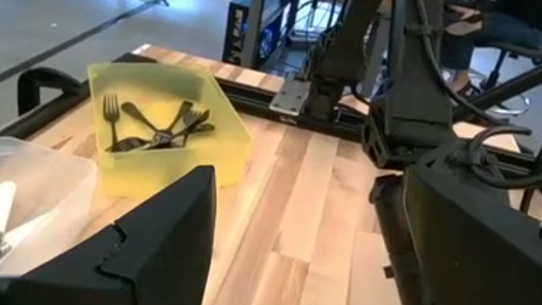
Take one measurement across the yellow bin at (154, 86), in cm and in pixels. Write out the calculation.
Actual size ≈ 19.8 cm
Opposite edges: (95, 133), (240, 117)
Size in the image = √((240 - 95)² + (133 - 117)²) = 146 px
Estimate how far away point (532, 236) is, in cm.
6.9
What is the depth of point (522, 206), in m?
0.67
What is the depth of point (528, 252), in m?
0.07
